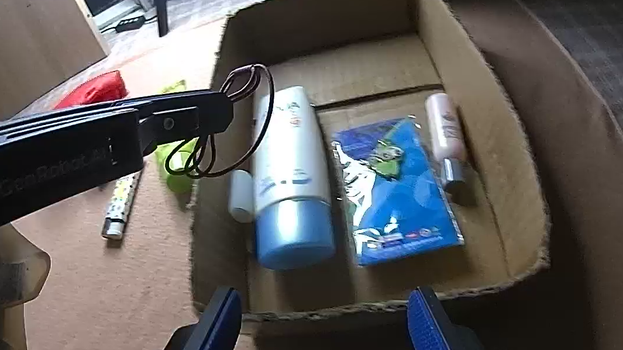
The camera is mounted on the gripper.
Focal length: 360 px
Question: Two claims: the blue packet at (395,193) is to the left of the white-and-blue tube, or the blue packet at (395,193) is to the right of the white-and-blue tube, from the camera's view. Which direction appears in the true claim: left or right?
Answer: Right

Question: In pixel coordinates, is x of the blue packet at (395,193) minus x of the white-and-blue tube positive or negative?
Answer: Positive

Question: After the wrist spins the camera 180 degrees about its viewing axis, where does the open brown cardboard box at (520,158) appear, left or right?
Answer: Left

